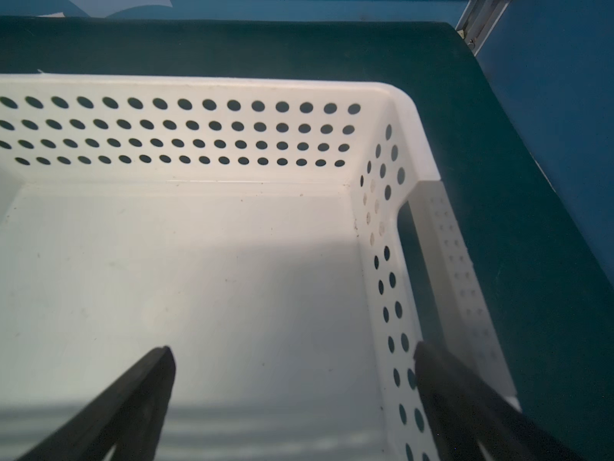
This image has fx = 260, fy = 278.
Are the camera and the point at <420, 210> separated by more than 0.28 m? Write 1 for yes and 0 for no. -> 0
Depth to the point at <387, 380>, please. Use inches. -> ~6.3 in
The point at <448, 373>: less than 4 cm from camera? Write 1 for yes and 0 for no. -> 0
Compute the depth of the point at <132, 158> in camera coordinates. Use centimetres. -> ~19.0 cm
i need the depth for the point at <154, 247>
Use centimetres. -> ~18.3 cm
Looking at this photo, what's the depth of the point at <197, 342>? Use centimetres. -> ~16.1 cm
